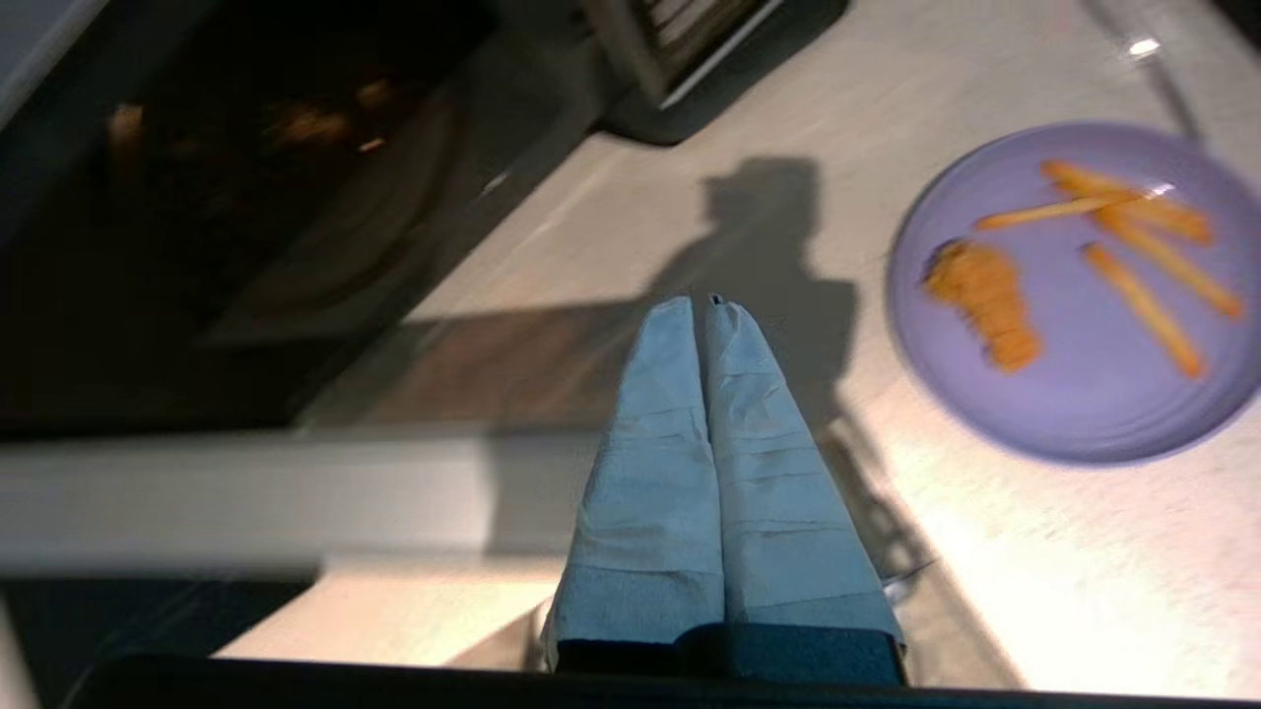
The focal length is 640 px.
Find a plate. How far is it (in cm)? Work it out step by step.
Pixel: (1100, 407)
Endpoints: (1074, 122), (1074, 462)
Span in the image = 462 - 122 = 340 px
Physical span: about 19.9 cm
Distance = focal length * physical span / span in the image = 640 * 19.9 / 340 = 37.5 cm
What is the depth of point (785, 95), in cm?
43.2
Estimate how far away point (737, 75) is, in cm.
43.0
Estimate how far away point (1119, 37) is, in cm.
38.2
